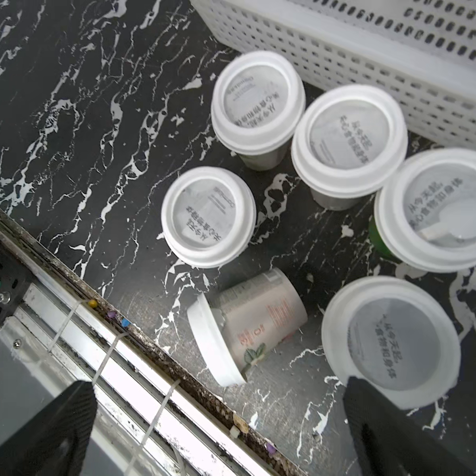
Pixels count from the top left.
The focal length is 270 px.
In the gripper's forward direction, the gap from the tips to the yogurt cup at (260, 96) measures 167 mm.
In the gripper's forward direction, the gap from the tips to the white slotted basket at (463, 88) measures 98 mm.
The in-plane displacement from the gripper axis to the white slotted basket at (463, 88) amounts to 128 mm right and 92 mm up.
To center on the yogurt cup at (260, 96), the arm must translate right.
